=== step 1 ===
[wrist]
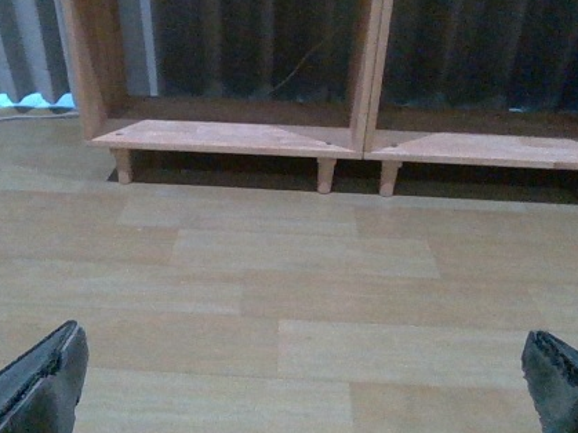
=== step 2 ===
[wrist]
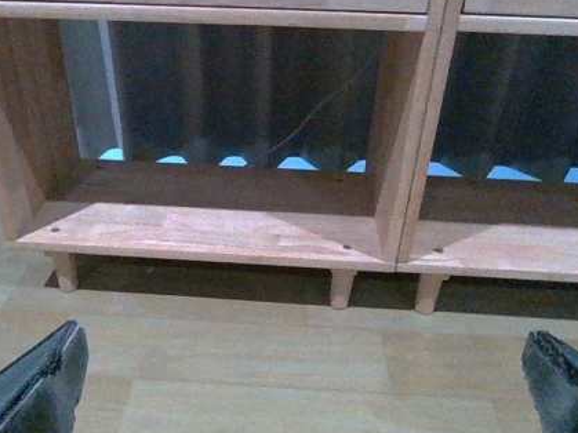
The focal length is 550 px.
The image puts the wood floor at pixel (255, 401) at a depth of 0.732 m.
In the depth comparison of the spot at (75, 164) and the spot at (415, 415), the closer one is the spot at (415, 415).
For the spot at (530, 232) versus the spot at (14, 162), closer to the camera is the spot at (14, 162).
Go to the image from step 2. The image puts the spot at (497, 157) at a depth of 1.092 m.
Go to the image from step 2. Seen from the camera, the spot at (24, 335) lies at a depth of 0.805 m.
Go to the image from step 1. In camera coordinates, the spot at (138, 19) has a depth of 1.352 m.
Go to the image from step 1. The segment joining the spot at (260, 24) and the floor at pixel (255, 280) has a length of 0.739 m.
